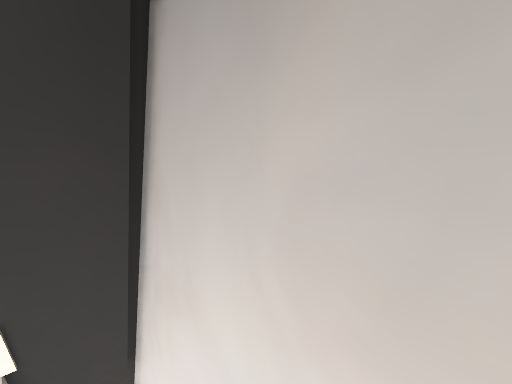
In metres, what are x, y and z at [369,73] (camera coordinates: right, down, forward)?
(0.068, -0.071, 0.159)

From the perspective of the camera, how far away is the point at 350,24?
16.4 centimetres

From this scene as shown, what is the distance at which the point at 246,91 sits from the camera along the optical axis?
250mm

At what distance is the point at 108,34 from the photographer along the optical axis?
1.137 ft

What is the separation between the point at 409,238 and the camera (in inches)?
6.12

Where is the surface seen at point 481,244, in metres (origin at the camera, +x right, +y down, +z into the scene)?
(0.110, 0.026, 0.130)

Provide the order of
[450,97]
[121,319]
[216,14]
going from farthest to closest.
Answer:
[121,319]
[216,14]
[450,97]

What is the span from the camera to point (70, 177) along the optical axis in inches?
16.55

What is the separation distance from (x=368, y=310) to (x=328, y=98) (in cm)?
14.9

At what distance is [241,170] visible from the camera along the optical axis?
0.904 ft

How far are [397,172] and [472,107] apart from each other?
46mm

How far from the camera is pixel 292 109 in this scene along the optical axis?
0.689 ft

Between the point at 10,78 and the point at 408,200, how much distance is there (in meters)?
0.437

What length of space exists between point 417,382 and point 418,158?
0.138 meters

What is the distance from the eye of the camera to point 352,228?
18.4cm

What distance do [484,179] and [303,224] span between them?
121mm

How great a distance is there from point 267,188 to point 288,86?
9.0 centimetres

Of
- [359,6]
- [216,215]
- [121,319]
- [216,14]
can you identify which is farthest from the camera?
[121,319]

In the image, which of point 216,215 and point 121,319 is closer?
point 216,215

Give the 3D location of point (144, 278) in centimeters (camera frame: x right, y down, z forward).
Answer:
(-28.1, 21.8, 66.8)

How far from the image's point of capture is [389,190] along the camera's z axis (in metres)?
0.160

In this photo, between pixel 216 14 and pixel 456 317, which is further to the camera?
pixel 216 14

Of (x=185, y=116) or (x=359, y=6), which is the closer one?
(x=359, y=6)
